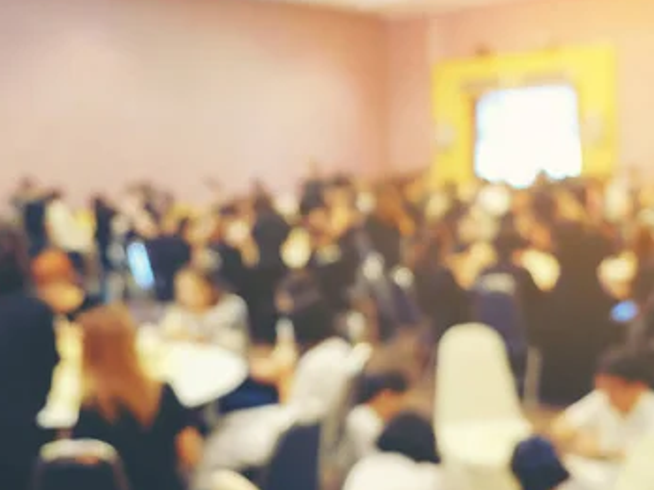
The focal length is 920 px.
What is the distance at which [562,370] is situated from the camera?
18.5 ft

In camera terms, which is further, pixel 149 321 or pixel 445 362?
pixel 149 321

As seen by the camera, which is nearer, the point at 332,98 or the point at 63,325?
the point at 63,325

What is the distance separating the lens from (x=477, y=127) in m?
14.3

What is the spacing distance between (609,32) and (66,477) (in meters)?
11.7

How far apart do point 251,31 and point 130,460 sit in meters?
11.1

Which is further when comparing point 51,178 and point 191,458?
point 51,178

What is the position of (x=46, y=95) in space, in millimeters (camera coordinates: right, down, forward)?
(-3344, -1785, 10792)

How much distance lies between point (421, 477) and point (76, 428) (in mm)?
1022

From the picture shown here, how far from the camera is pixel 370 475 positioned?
2.69 meters

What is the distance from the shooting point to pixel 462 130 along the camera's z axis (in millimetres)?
14389

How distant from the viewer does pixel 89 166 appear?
11310 millimetres

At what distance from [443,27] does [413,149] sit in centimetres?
201

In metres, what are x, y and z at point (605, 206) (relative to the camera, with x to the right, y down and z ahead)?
(3.02, -0.42, 10.11)

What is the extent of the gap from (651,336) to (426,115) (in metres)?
10.1

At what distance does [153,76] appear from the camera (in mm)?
11911

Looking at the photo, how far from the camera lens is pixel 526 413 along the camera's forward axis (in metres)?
5.75

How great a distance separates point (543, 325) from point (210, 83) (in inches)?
317

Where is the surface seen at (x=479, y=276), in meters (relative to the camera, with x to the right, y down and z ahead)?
(0.95, 0.19, 5.80)

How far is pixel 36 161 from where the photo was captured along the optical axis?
1076cm

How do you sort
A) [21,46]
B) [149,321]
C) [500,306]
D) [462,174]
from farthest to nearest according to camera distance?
[462,174] → [21,46] → [149,321] → [500,306]

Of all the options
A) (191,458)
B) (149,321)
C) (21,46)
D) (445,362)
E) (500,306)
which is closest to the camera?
(191,458)

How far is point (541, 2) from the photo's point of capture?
13.4m
